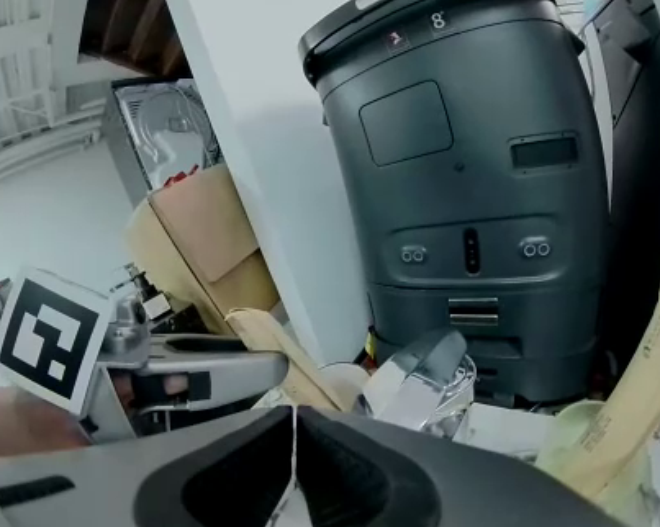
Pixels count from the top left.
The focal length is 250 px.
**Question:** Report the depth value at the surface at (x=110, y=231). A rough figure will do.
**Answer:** 2197 millimetres

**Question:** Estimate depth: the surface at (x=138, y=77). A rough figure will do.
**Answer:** 978 millimetres

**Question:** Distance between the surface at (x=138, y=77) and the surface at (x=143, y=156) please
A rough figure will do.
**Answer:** 507 millimetres

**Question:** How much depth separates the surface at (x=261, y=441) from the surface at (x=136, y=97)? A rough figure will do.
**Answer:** 912 millimetres

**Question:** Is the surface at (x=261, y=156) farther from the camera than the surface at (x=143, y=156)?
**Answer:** no

